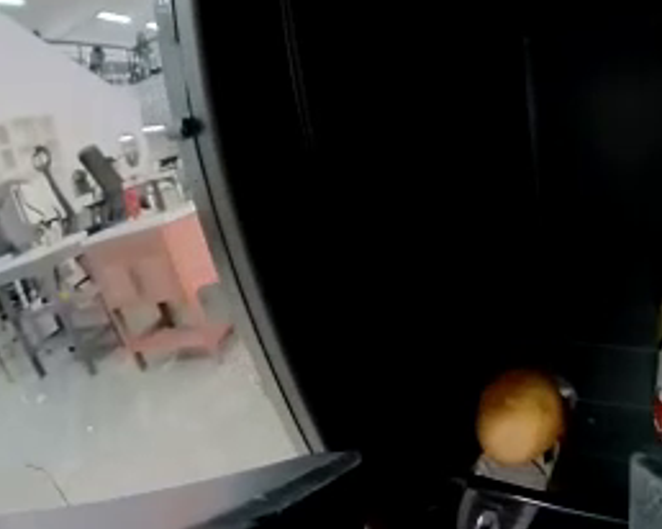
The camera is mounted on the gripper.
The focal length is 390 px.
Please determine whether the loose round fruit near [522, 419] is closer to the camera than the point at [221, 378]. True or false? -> true
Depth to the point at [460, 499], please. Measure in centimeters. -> 27.4 centimeters
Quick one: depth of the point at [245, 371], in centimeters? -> 212.5 centimeters
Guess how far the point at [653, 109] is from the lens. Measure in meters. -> 0.255 meters
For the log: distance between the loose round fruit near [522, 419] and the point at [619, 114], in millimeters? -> 295 millimeters
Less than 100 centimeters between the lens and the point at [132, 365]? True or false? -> false
